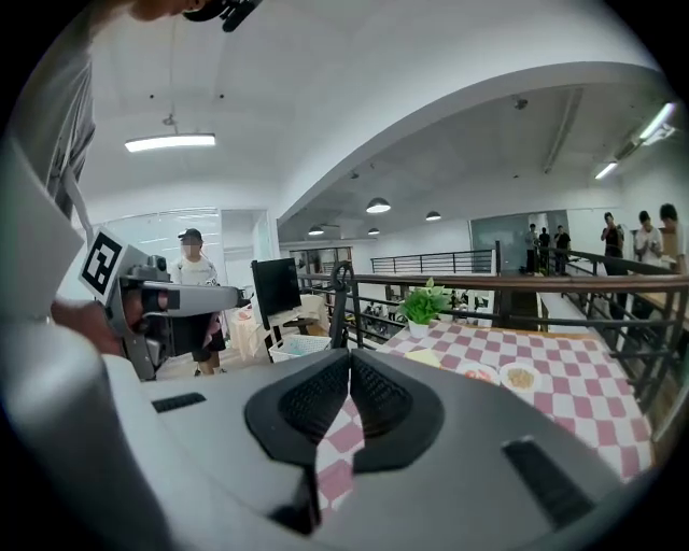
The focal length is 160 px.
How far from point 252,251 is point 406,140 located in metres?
4.25

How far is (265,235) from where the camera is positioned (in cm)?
306.9

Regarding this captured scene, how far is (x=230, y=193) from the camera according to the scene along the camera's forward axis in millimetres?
2486

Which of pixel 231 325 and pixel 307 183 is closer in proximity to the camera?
pixel 231 325

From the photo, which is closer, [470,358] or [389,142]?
[470,358]

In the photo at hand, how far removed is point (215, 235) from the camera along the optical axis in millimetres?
2465

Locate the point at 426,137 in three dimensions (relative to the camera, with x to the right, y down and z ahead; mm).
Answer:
(1602, -2800, 2594)

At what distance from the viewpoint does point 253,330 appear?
1147 mm

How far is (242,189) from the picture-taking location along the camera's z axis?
261.1 cm

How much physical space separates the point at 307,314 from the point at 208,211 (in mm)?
2827

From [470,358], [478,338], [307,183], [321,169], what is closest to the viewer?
[470,358]

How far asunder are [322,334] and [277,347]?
0.65m

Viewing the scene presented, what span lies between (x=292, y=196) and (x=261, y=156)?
4.918 ft

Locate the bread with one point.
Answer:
[425, 358]

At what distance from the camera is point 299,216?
6.00 m

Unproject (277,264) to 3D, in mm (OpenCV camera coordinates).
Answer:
(-635, -71, 1356)

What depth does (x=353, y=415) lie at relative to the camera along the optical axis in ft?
1.21

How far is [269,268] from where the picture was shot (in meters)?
1.30
